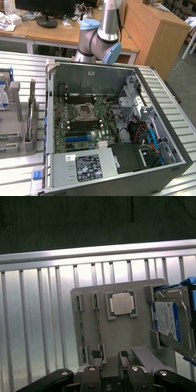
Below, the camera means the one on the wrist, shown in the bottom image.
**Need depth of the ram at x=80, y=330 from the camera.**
~0.322 m

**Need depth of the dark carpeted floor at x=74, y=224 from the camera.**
~1.226 m

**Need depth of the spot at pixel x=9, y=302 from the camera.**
~0.353 m

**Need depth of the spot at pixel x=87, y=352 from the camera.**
~0.326 m

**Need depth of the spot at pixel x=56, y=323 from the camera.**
~0.352 m

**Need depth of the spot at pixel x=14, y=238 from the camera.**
~1.212 m

